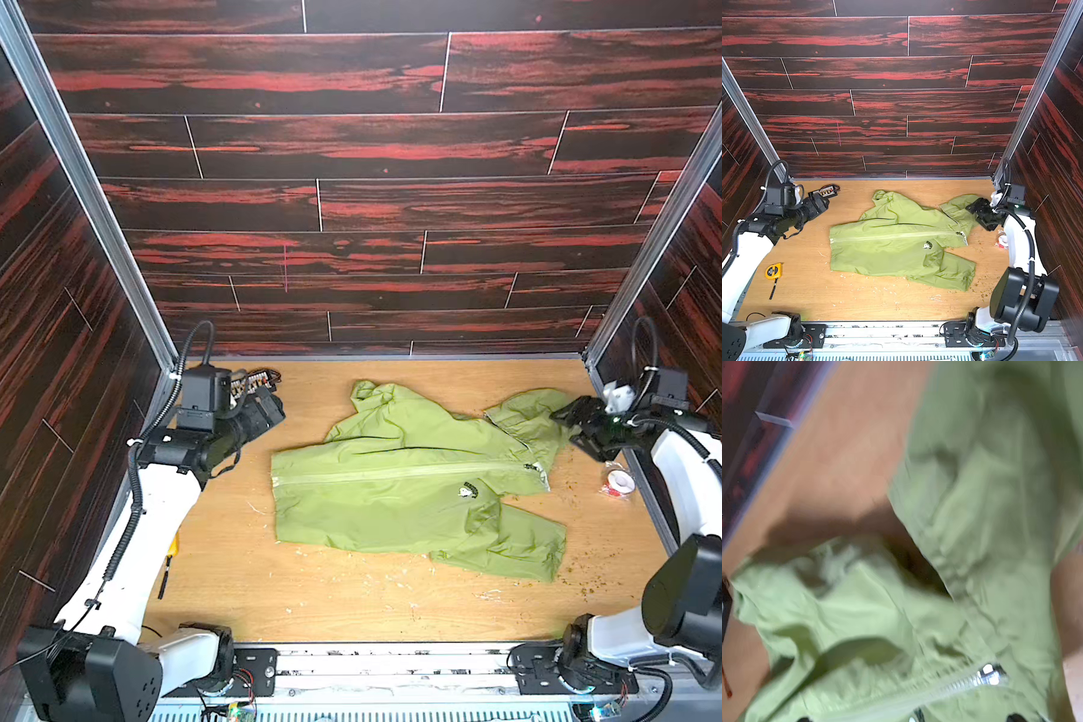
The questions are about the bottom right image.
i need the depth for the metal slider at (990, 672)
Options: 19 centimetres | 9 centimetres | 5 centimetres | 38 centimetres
19 centimetres
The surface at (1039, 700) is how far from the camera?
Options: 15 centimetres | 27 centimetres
15 centimetres
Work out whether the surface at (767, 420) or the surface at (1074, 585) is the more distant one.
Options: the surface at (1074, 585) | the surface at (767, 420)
the surface at (767, 420)
